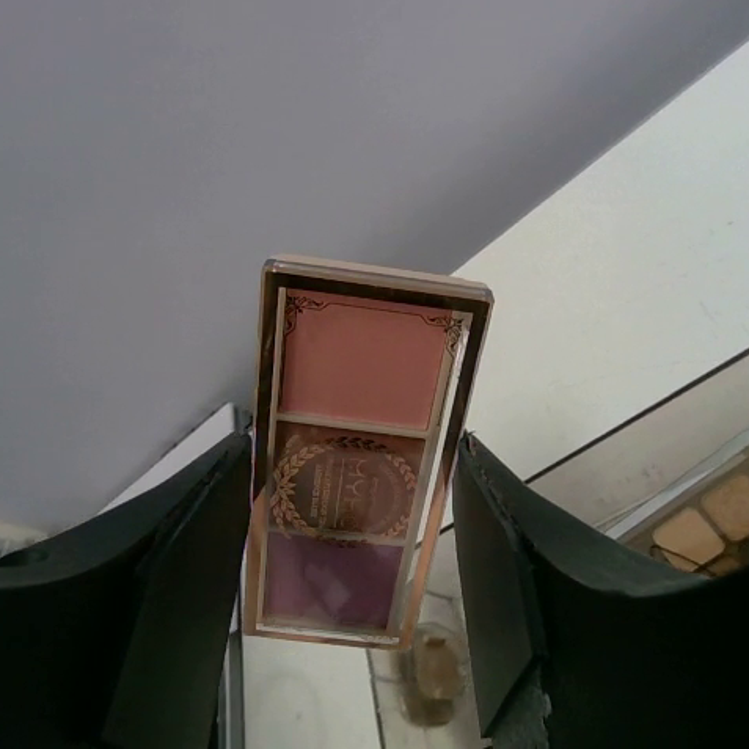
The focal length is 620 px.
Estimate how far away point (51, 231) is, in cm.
38.0
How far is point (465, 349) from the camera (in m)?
0.132
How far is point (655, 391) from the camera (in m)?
0.270
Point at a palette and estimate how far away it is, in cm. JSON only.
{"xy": [371, 349], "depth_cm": 13.2}
